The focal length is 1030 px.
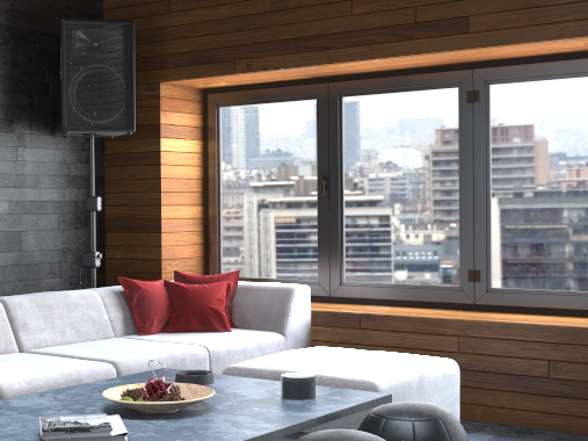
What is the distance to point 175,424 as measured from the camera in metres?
3.33

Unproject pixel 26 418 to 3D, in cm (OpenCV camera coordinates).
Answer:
(-90, 67, 341)

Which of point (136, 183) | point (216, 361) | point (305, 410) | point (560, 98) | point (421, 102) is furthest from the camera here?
point (136, 183)

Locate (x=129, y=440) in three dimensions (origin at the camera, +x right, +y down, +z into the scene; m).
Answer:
(-0.50, 0.67, 3.10)

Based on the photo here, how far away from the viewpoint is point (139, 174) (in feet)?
22.2

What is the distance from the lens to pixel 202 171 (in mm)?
7034

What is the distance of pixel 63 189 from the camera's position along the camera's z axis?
260 inches

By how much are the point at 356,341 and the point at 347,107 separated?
4.92 feet

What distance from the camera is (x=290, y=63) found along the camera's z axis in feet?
20.0

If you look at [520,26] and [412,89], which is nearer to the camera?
[520,26]

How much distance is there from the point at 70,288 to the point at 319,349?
2.34 meters

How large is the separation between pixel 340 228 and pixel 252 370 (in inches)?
84.9

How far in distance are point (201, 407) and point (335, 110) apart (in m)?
3.21

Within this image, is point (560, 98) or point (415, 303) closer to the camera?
point (560, 98)

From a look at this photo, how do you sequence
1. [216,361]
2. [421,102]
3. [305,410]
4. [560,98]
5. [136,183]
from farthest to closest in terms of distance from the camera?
[136,183], [421,102], [560,98], [216,361], [305,410]

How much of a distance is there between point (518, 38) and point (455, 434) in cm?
259

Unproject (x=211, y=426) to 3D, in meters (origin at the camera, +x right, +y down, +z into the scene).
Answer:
(-0.27, 0.66, 3.30)

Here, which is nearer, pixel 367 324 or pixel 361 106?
pixel 367 324

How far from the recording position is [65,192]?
663 centimetres

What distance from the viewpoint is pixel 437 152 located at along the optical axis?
20.1 feet

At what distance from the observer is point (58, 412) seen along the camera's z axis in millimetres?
3512

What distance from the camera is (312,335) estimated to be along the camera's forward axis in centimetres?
606

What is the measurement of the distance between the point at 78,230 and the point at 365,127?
200 centimetres
